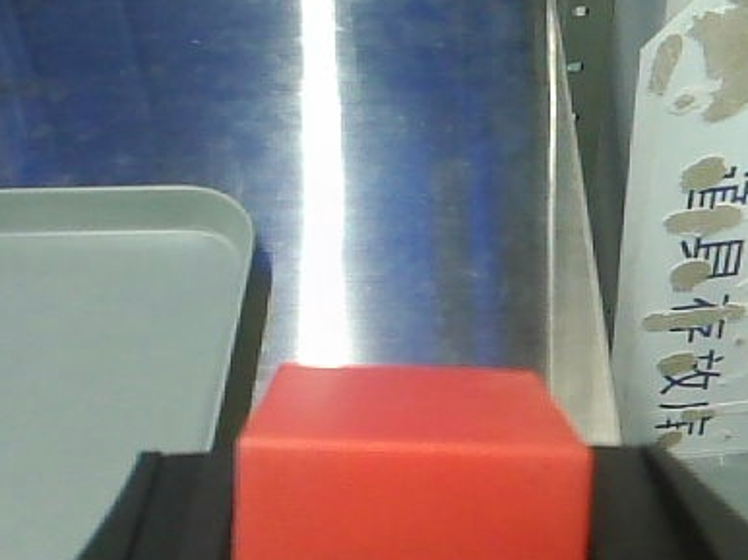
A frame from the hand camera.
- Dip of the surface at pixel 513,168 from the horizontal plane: 0 deg
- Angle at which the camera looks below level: 48 deg
